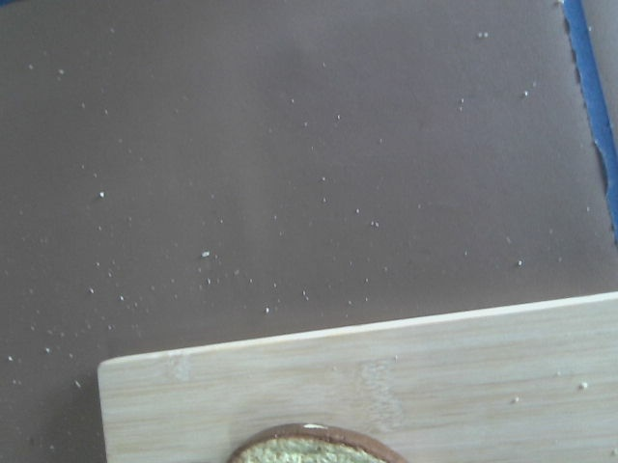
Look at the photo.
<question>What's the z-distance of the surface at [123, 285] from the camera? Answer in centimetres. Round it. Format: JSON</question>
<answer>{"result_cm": 28}</answer>
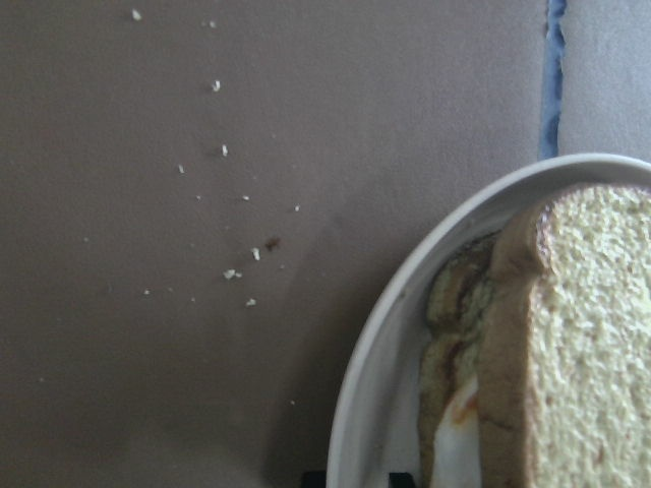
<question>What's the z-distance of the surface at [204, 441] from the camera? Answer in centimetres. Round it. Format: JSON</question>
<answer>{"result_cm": 15}</answer>
